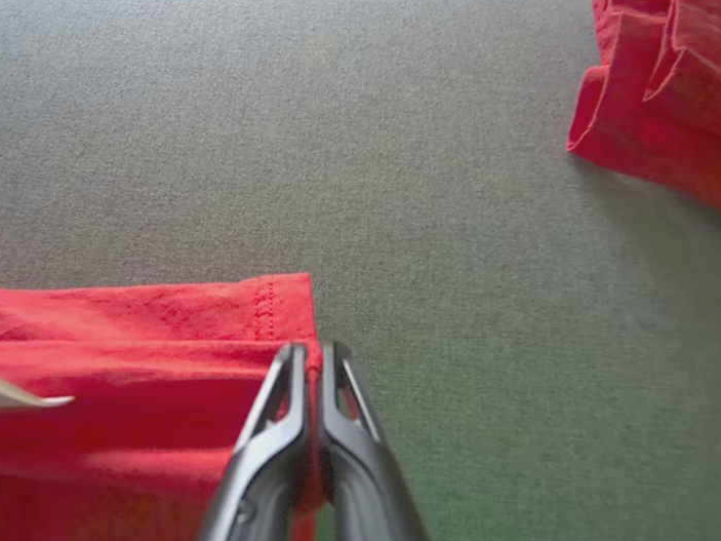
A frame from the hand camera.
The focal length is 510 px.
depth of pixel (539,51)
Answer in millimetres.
about 256 millimetres

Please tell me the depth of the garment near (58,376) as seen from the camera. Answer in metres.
about 0.114 metres

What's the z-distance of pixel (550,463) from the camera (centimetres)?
about 15.9 centimetres

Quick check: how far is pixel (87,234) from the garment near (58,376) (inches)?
about 3.2 inches

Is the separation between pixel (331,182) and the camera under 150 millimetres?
no

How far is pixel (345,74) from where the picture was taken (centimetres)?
about 23.5 centimetres

